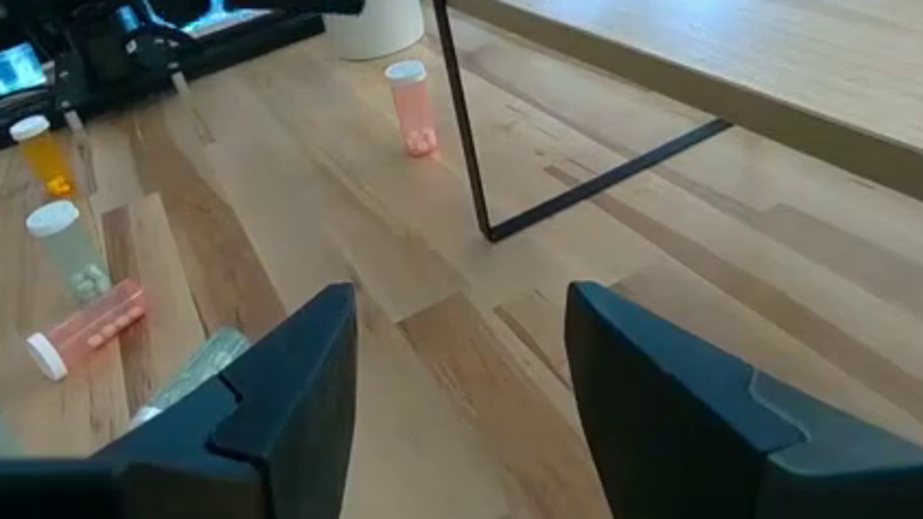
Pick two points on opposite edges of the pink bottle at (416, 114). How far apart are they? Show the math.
Physical span ≈ 6.6 cm
Edges: (402, 61), (428, 154)
Span in the image = √((428 − 402)² + (154 − 61)²) = 97 px
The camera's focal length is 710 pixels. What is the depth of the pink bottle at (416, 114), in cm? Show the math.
Distance = focal length × physical span ÷ span in the image = 710 × 6.6 ÷ 97 = 48.3 cm
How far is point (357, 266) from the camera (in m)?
0.40
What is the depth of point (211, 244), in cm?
45.2
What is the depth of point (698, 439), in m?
0.07
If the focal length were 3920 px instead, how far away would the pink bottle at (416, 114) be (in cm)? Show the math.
Distance = focal length × physical span ÷ span in the image = 3920 × 6.6 ÷ 97 = 266.7 cm
